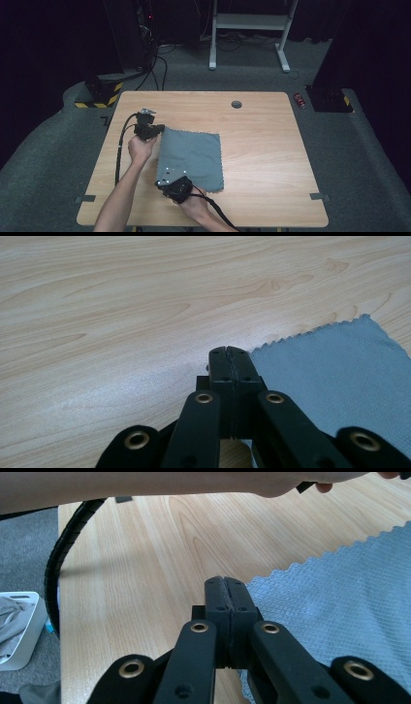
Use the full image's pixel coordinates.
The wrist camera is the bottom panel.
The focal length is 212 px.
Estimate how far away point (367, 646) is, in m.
0.159
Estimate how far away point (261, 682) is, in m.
0.067
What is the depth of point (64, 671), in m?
0.147
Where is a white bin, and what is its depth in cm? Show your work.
Location: (18, 631)
Edge pixels: (24, 591), (24, 666)
Size in the image = 666 − 591 = 75 px
Real size ≈ 30.2 cm
Depth = focal length × real size ÷ size in the image = 212 × 30.2 ÷ 75 = 85.4 cm
